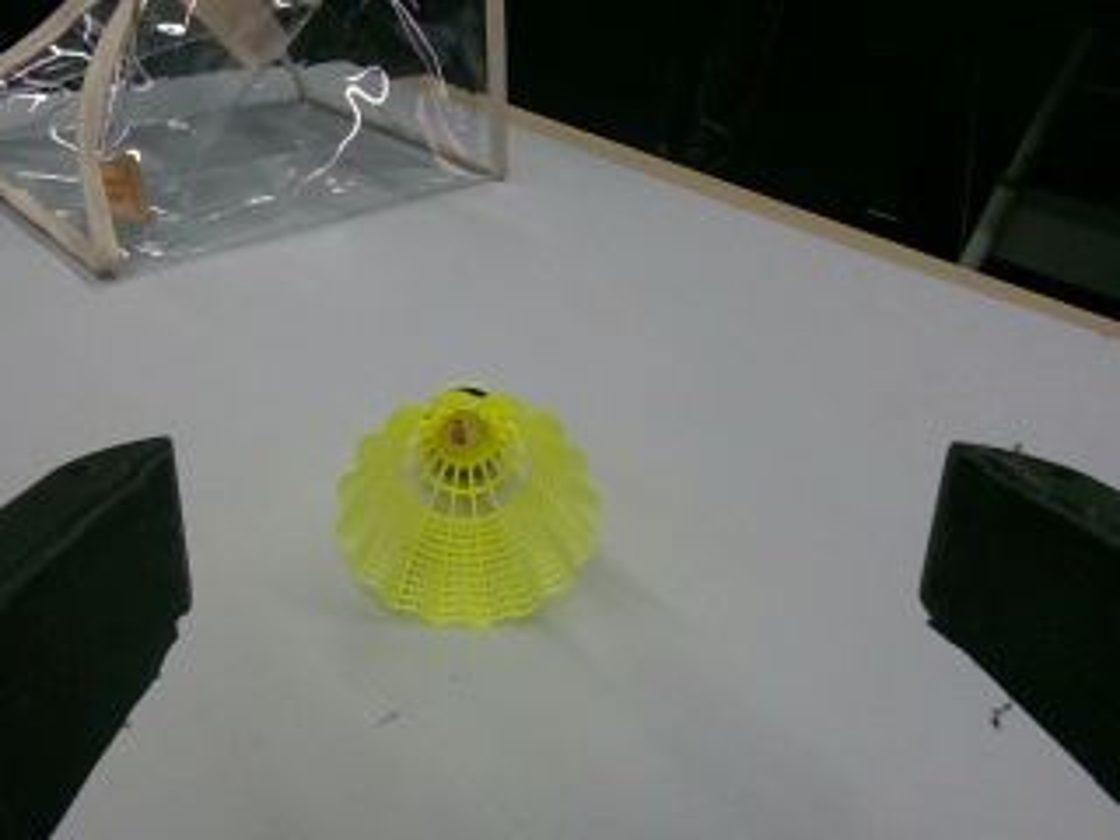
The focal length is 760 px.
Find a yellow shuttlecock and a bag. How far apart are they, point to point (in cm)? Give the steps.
Yellow shuttlecock: at (467, 495), depth: about 23.3 cm
Bag: at (127, 131), depth: about 40.8 cm
Difference in the image plane: about 25.9 cm
Depth difference = 40.8 - 23.3 = 17.5 cm
Distance = sqrt(difference in the image plane^2 + depth difference^2) = sqrt(25.9^2 + 17.5^2) = 31.3 cm
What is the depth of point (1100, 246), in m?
1.330
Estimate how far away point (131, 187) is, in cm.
34.6
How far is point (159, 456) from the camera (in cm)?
8.1
